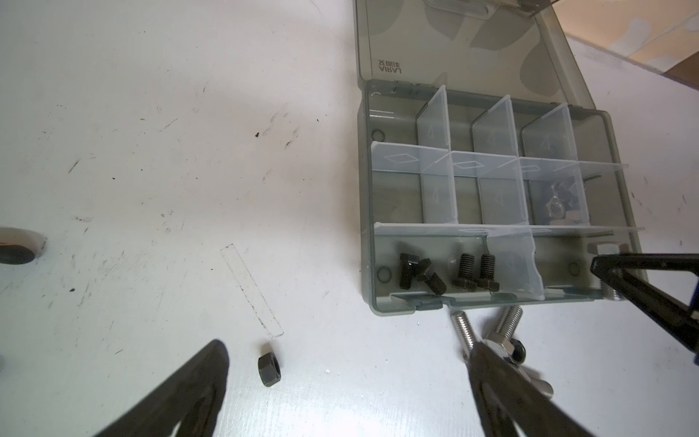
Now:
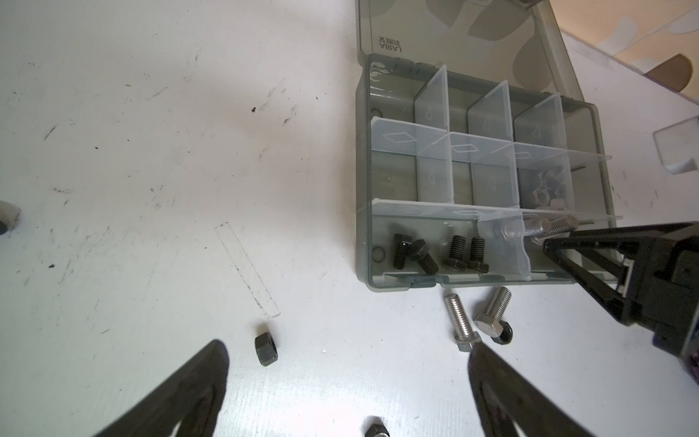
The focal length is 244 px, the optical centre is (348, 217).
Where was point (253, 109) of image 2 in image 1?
[257, 134]
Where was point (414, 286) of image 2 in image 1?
[420, 309]
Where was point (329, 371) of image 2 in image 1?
[333, 392]
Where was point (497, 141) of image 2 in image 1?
[502, 157]
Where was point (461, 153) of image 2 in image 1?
[466, 169]
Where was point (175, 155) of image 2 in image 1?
[184, 182]
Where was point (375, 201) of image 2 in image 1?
[377, 225]
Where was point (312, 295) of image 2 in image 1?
[315, 315]
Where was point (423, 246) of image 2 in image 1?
[430, 266]
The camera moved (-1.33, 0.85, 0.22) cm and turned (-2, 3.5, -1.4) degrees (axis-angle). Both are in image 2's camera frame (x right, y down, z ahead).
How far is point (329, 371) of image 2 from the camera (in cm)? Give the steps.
Same point in image 1: (333, 392)
Lens distortion: small, but non-square pixels can throw off triangulation
Estimated depth ≈ 22.0 cm
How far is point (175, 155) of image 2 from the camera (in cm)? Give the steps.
Same point in image 1: (184, 182)
Lens distortion: small
Corrected for the turn = (184, 182) rotated by (2, -3.5, 1.4) degrees = (161, 167)
Disparity in x = 161 - 175 = -14 px
Pixels from centre = 161 - 348 = -187 px
Depth = (focal length × move right - pixels from centre × move ahead) / disparity = (244 × (-1.33) - (-187) × 0.22) / (-14) = (-324.52 - (-41.14)) / (-14) = -283.38 / (-14) = 20.2 cm
